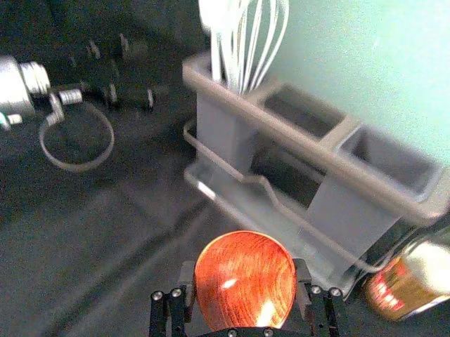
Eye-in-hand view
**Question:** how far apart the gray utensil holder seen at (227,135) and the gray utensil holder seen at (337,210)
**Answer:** roughly 12.4 cm

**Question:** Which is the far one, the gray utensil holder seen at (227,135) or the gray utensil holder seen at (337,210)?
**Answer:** the gray utensil holder seen at (227,135)

